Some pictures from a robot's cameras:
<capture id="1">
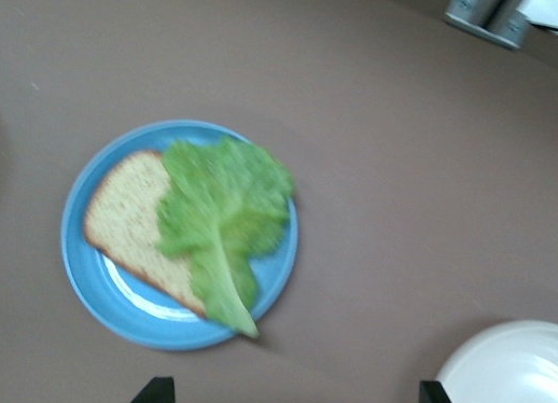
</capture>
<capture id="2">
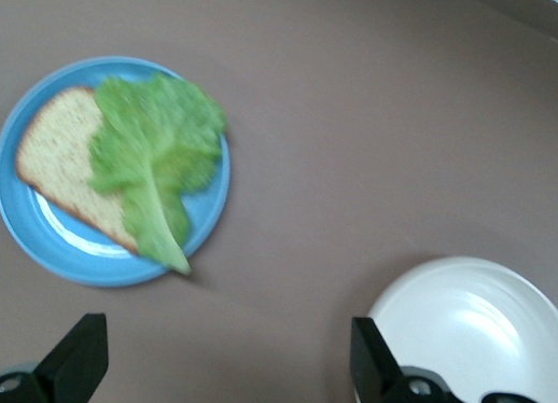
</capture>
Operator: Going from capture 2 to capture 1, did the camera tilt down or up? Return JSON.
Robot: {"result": "up"}
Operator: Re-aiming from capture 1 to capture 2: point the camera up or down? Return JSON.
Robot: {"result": "down"}
